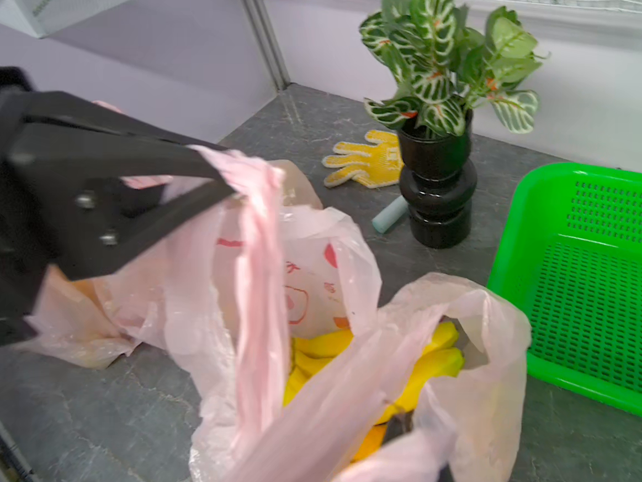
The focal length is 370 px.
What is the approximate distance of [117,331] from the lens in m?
0.536

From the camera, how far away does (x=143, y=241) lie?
19.2cm

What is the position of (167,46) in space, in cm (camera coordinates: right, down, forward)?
(-27.0, -33.5, 75.4)

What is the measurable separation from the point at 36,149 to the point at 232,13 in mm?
766

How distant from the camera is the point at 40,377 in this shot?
1.886 ft

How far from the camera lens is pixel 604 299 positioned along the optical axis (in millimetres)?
390

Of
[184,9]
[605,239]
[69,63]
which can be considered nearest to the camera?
[605,239]

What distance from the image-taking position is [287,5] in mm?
772

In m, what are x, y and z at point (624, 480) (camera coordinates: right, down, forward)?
(0.282, 0.210, 0.299)

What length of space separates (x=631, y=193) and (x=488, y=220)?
0.611 ft

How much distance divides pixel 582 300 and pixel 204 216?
16.86 inches

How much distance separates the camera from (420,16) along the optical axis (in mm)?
329

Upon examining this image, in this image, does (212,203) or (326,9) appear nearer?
(212,203)

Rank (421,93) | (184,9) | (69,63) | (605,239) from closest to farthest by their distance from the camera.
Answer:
(421,93), (605,239), (69,63), (184,9)

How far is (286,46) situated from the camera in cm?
84.9

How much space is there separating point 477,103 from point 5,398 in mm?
658

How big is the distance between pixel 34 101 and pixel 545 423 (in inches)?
17.57

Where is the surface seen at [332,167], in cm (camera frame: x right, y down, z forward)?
(2.7, -12.3, 67.3)

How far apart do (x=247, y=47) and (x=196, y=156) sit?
782 millimetres

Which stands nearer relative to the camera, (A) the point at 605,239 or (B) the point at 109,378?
(A) the point at 605,239

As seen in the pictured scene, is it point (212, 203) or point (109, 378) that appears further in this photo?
point (109, 378)

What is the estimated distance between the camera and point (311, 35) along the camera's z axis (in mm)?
780

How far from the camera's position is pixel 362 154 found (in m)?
0.665
